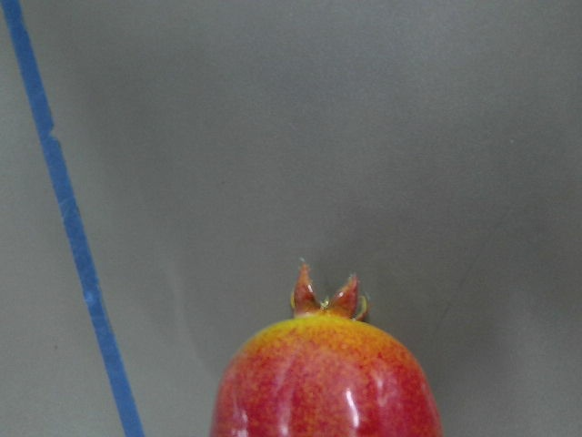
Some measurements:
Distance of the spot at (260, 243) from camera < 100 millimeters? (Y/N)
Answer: N
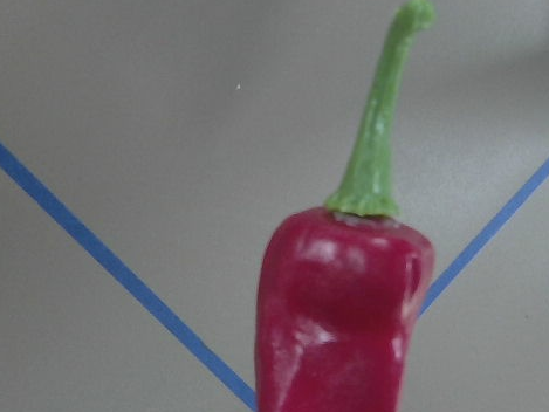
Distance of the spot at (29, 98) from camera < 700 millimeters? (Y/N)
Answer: Y
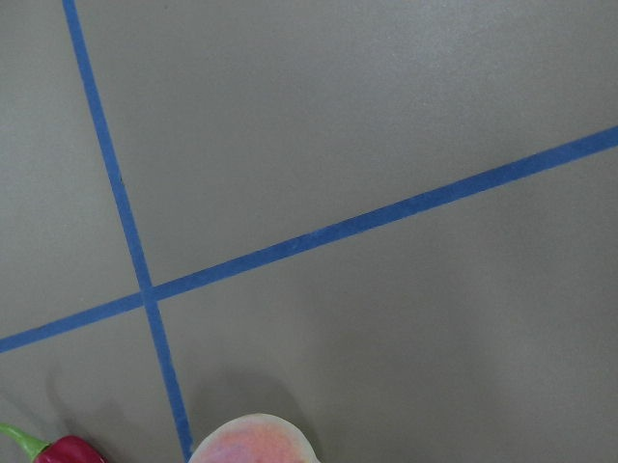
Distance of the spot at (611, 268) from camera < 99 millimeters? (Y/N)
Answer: N
